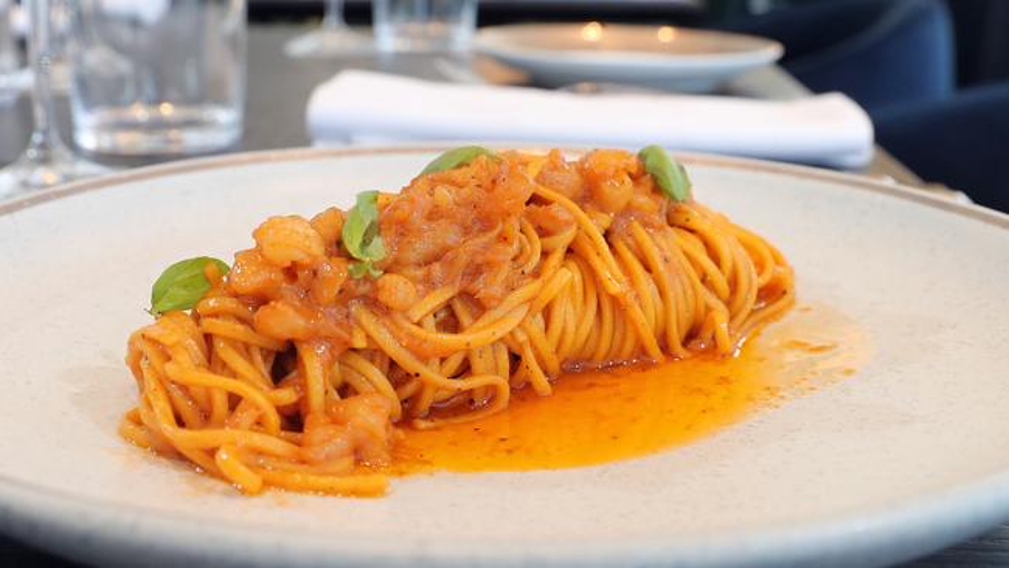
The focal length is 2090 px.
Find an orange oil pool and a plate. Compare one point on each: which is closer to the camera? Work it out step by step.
Orange oil pool: at (644, 404), depth ≈ 54.0 cm
Plate: at (626, 53), depth ≈ 99.9 cm
Comparison: 54.0 < 99.9
Answer: orange oil pool
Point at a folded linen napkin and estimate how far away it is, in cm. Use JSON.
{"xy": [587, 117], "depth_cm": 78.8}
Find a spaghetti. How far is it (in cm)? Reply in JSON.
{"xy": [436, 314], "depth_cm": 53.7}
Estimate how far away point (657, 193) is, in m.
0.587
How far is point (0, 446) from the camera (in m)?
0.452
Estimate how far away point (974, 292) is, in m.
0.572
